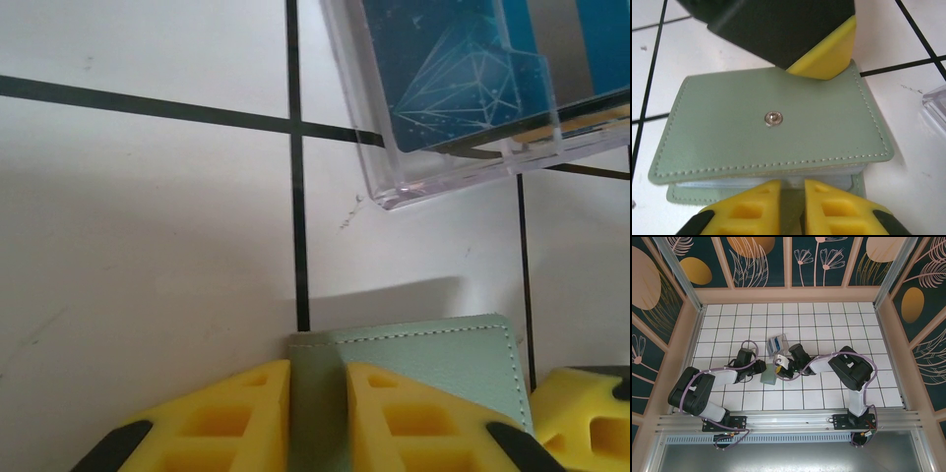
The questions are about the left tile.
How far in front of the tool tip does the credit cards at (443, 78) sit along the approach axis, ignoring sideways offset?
4 centimetres more.
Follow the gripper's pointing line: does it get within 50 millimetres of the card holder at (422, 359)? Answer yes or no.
Yes
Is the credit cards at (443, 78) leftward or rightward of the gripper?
I'm going with right.
